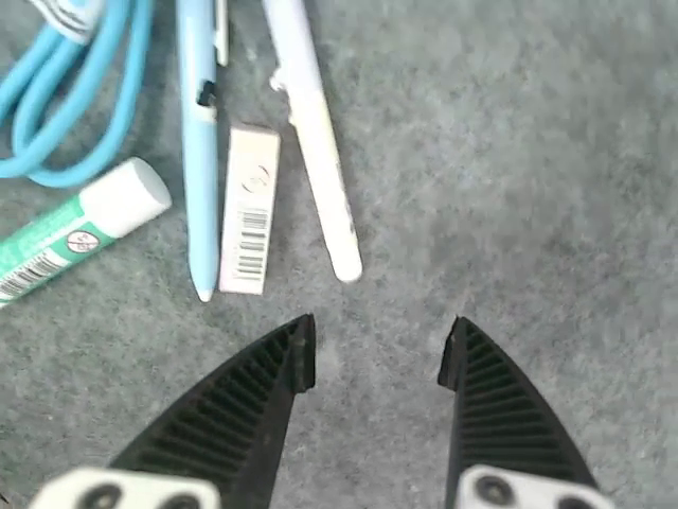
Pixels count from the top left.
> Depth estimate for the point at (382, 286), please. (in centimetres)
approximately 20.0 centimeters
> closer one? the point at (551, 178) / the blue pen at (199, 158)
the blue pen at (199, 158)
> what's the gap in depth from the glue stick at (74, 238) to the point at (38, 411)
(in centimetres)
approximately 4.2 centimeters
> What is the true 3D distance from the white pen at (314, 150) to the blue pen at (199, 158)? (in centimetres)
approximately 4.0 centimeters
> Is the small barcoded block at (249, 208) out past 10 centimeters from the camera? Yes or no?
yes
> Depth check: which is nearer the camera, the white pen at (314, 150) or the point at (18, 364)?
the white pen at (314, 150)
